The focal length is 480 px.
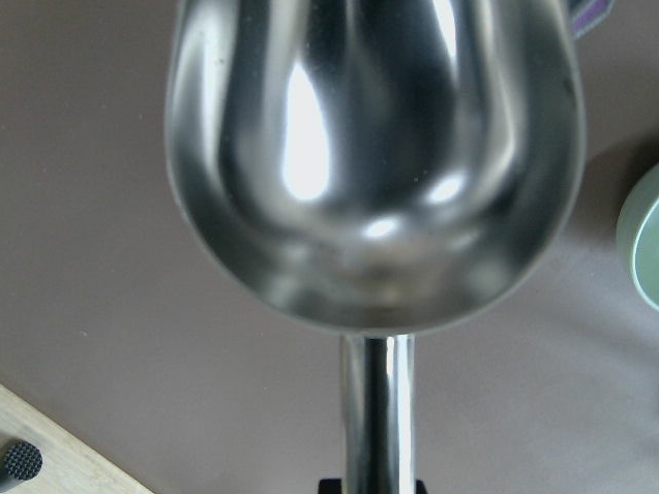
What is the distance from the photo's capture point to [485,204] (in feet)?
0.421

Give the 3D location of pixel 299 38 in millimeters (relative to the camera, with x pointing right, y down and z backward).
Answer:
(-8, -52, -120)

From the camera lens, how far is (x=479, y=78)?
126mm

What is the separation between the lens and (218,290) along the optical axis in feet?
1.233

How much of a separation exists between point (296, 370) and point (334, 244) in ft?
1.040

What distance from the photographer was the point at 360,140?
118 mm

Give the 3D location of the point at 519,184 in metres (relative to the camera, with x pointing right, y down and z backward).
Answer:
(0.054, -0.018, -0.136)

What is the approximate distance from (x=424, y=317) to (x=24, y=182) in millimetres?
319

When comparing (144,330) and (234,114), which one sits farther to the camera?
(144,330)

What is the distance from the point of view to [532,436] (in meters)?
0.469

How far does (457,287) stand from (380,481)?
0.166 ft

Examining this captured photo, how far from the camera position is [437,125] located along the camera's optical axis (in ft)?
0.403

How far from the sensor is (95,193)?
0.335 metres

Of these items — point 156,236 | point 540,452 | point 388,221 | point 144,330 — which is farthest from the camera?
point 540,452

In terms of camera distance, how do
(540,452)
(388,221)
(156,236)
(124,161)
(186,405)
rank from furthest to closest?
(540,452), (186,405), (156,236), (124,161), (388,221)

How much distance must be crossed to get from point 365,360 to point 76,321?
0.343 metres

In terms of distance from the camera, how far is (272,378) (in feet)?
1.370

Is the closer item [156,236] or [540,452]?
[156,236]

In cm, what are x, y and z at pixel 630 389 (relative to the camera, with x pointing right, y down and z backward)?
(28.3, 13.4, -44.9)

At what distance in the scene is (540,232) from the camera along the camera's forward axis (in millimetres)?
169

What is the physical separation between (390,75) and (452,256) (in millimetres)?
48

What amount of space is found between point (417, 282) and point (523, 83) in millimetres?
68

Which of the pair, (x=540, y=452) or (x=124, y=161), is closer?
(x=124, y=161)
